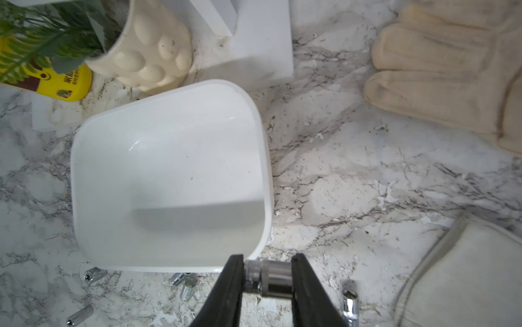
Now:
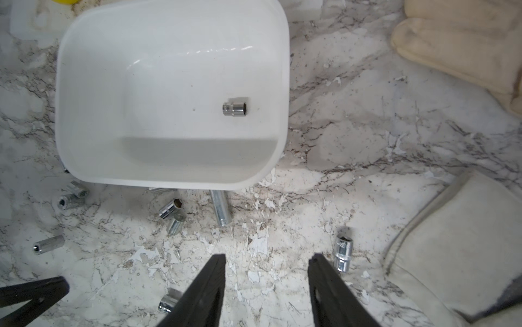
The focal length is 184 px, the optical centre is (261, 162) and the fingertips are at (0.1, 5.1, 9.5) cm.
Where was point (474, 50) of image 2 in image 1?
[447, 97]
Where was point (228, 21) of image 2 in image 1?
[209, 105]
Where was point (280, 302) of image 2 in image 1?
out of view
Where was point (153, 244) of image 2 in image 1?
[171, 308]
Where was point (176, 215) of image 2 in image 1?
[188, 279]
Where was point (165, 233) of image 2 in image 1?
[180, 297]
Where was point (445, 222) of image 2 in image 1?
[451, 271]
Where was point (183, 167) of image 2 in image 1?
[189, 233]
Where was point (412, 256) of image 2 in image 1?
[422, 308]
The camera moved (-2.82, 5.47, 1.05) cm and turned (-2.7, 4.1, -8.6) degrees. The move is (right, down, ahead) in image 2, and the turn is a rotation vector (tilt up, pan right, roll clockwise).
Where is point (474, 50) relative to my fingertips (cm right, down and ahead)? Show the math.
Same point in image 1: (447, 97)
Lens distortion: small
Corrected for the turn = (447, 97) rotated by (2.7, -4.1, 8.6) degrees = (432, 118)
Disparity in y = 118 - 50 = 68 px
Pixels from centre = 118 - 162 = -44 px
Depth = (focal length * move down - pixels from centre * move ahead) / disparity = (184 * 5.47 - (-44) * 1.05) / 68 = (1006.48 - (-46.2)) / 68 = 1052.68 / 68 = 15.5 cm
Right of the camera ~ 18.1 cm
Down from the camera ~ -8.8 cm
Offset = (right, down, depth) - fingertips = (18.1, -8.8, 15.5) - (0.1, 5.1, 9.5) = (18.0, -13.9, 6.0) cm
Is that point where the fingertips would close? no
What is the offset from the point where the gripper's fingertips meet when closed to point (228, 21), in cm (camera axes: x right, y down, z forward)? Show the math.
Same point in image 1: (209, 105)
Lens distortion: small, but non-square pixels can throw off triangulation
Estimated depth ~ 18.5 cm
Right of the camera ~ -3.4 cm
Down from the camera ~ -13.2 cm
Offset = (right, down, depth) - fingertips = (-3.4, -13.2, 18.5) - (0.1, 5.1, 9.5) = (-3.5, -18.3, 9.0) cm
Is that point where the fingertips would close? no
